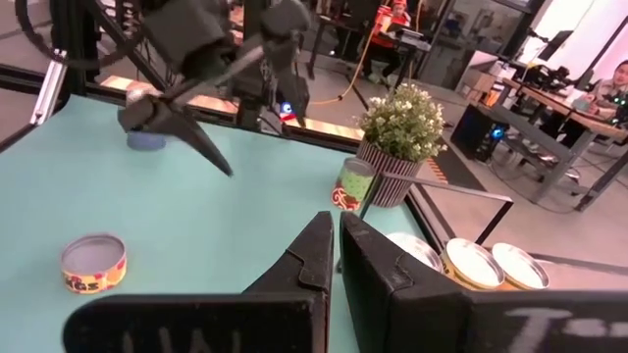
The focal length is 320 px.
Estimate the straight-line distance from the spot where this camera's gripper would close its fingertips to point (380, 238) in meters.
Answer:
0.026

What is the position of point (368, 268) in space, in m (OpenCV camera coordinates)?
(0.012, 0.020, 0.071)

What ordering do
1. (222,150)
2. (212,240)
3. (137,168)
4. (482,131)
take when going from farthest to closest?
(482,131) > (222,150) > (137,168) > (212,240)

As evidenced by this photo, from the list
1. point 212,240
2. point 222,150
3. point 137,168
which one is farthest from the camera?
point 222,150

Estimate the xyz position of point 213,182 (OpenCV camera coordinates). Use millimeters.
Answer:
(-181, 12, 586)

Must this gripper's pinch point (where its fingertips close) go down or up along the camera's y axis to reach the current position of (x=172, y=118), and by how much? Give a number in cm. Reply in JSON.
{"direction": "up", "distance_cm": 6.8}

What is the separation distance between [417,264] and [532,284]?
39.6 cm

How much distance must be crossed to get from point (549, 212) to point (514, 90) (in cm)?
148.2

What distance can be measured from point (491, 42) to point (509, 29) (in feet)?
0.918

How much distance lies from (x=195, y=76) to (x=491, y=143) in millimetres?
3590

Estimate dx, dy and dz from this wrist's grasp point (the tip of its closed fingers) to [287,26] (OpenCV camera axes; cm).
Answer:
(-3.3, -14.8, 17.1)

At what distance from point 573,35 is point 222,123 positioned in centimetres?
444.7

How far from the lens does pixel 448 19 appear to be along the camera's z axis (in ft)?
14.134

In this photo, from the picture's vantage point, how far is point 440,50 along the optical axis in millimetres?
4535

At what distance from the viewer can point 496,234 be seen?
2243 millimetres

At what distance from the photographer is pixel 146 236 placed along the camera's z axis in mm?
445

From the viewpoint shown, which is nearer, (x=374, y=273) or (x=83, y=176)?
(x=374, y=273)

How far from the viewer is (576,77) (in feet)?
11.214

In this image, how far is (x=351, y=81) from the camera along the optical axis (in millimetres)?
3975

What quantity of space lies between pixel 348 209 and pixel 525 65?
155.57 inches

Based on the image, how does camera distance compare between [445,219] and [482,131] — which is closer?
[445,219]

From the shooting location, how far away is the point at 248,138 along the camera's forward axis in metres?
0.756

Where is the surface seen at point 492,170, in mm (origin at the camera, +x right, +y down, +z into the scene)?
(1817, -60, 3258)

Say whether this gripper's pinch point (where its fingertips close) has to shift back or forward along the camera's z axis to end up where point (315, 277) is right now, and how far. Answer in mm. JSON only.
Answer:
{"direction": "back", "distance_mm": 44}

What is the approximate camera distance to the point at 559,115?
10.158 feet

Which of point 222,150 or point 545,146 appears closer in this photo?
point 222,150

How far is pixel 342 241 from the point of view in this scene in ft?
0.309
